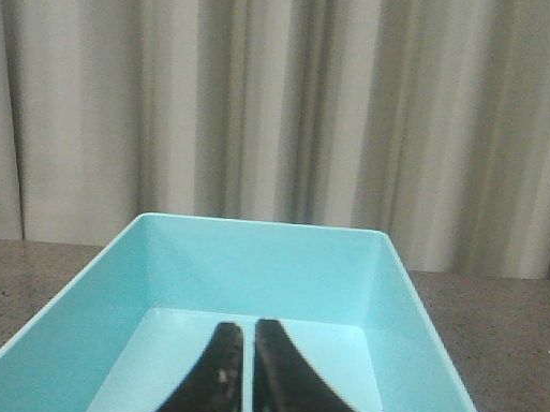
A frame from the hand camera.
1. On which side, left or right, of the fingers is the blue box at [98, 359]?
Left for the blue box at [98, 359].
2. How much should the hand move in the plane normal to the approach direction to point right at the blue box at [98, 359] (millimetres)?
The gripper should go 109 millimetres left and 159 millimetres down.
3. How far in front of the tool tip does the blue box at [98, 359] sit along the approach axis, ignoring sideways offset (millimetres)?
Close to 248 millimetres.
